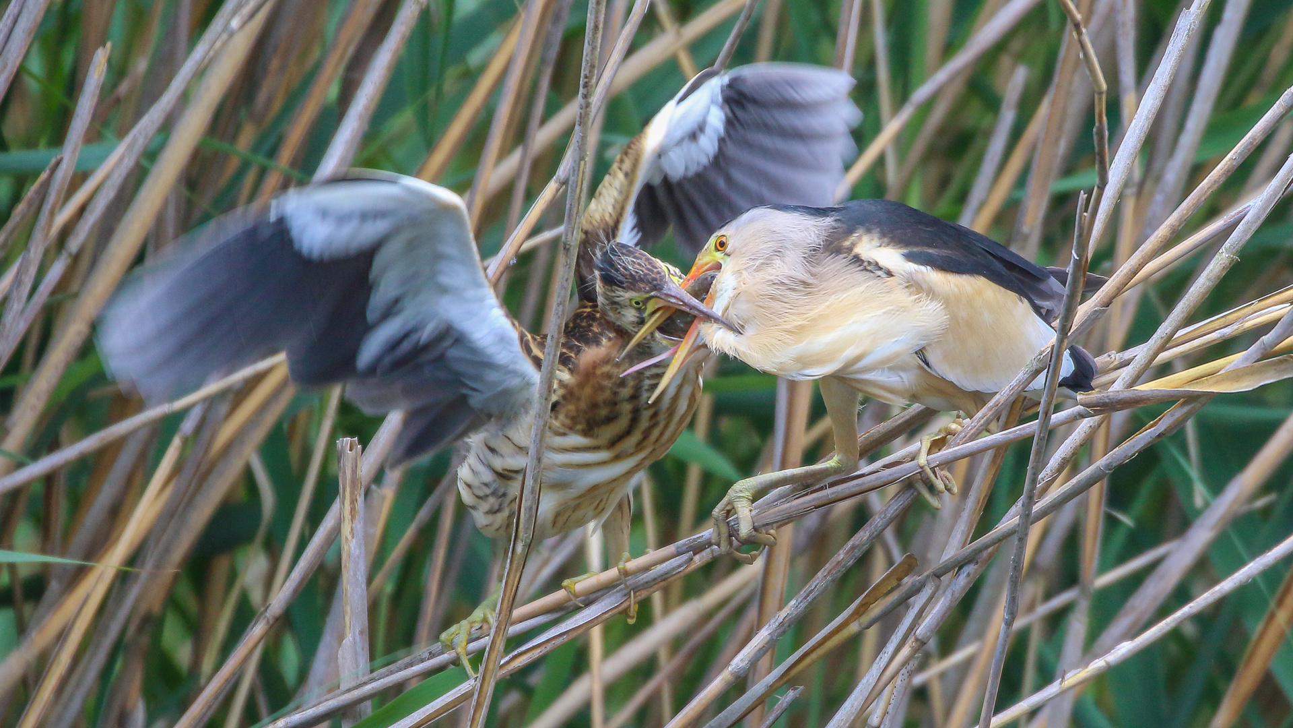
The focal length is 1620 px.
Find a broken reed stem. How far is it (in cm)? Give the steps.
Position in the image: (352, 575)
Edge pixels: (349, 438), (355, 720)
Size in the image = √((355 - 349)² + (720 - 438)²) = 282 px
Real size ≈ 18.0 cm
Depth = focal length · real size / size in the image = 1620 · 18.0 / 282 = 103.4 cm
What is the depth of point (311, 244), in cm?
110.5
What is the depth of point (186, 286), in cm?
108.9
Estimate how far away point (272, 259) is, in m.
1.113
